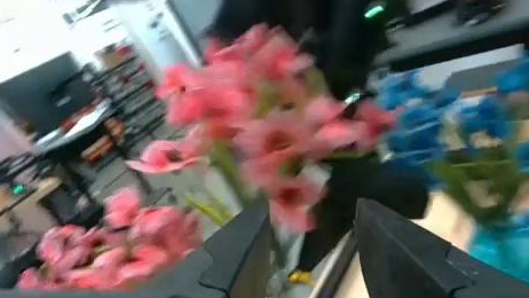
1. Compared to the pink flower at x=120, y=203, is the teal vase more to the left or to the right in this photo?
right
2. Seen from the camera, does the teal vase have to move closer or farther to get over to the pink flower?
closer
